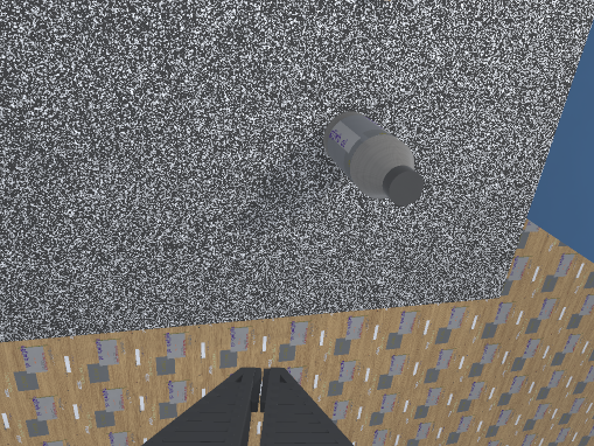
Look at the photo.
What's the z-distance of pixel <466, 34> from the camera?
18.5 inches.
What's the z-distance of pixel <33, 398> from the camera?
52.6 inches.
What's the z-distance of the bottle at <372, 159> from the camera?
15.3 inches.
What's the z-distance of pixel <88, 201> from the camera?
17.9 inches.
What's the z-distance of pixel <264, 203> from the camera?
19.7 inches.
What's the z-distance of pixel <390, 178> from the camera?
14.6 inches.
